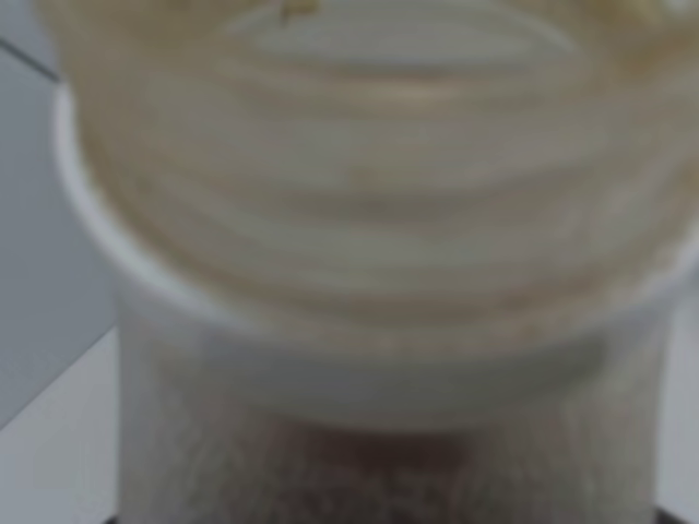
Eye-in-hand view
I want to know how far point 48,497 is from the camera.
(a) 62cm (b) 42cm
(b)

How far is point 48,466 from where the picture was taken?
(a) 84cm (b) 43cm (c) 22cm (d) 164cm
(b)

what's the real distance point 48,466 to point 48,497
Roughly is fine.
2cm.

